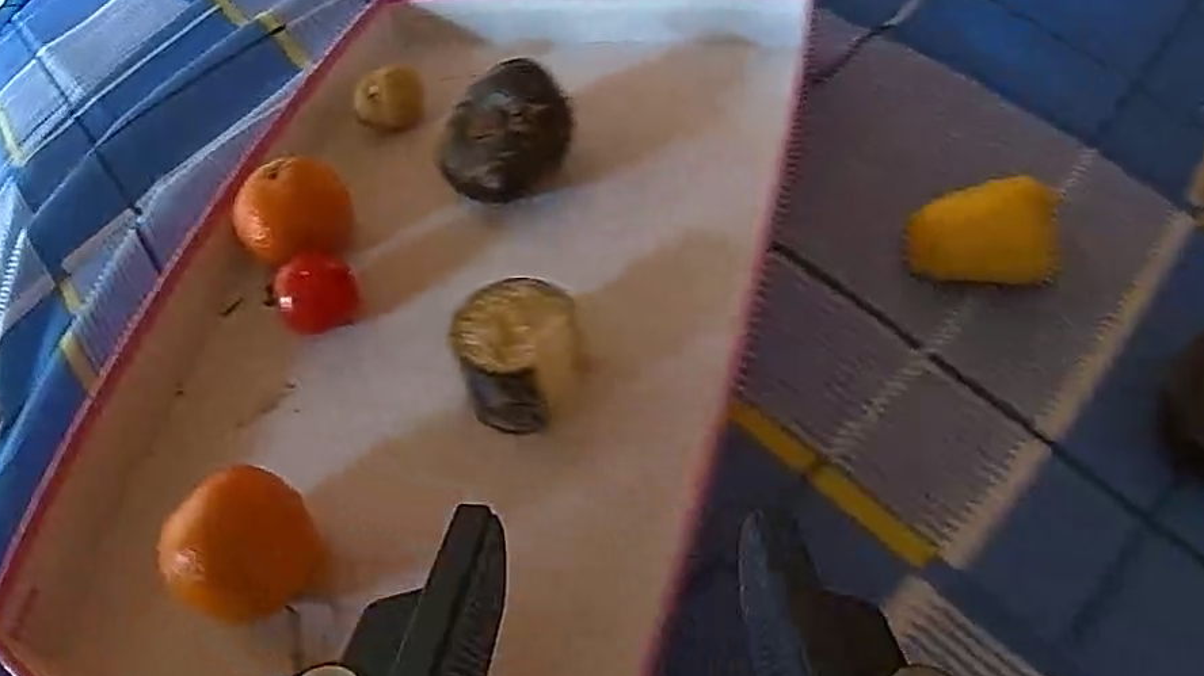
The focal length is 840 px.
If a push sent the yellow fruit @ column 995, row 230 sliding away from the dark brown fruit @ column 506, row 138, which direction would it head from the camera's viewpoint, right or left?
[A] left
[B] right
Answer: B
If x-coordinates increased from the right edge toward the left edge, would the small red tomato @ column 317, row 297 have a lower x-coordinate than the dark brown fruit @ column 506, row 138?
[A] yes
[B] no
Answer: B
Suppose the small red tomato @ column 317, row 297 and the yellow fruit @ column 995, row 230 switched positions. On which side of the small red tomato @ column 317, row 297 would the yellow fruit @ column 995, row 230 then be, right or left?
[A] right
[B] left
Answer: B
